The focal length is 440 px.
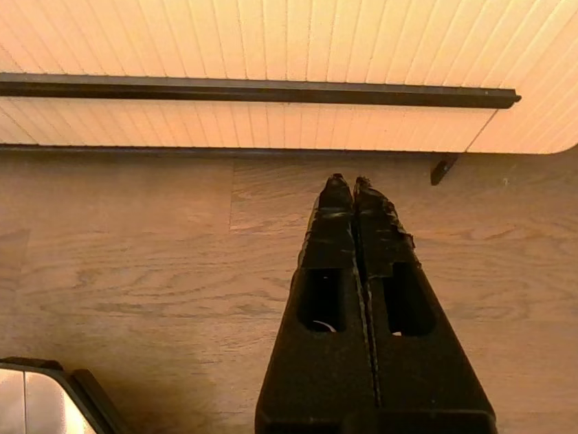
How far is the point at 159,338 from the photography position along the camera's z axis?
661mm

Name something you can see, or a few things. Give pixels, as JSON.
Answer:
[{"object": "long dark slot handle", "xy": [235, 89]}, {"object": "cabinet drawer", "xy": [252, 46]}]

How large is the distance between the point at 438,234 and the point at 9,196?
28.31 inches

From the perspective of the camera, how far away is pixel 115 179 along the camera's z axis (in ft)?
2.515

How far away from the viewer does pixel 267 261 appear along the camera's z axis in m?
0.692

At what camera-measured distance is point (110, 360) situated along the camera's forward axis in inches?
25.65

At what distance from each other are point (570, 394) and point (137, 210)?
0.711 meters

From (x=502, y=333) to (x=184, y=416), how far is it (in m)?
0.468

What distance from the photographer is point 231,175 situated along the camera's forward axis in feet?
2.475

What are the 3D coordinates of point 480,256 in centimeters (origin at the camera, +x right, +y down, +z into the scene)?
(29.9, 6.2, 67.2)

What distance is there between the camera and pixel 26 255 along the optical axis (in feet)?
2.394

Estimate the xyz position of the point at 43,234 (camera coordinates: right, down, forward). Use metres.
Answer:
(-0.402, 0.028, 0.741)

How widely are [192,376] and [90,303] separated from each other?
201mm

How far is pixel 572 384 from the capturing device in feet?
1.964

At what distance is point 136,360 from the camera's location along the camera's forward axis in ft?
2.131
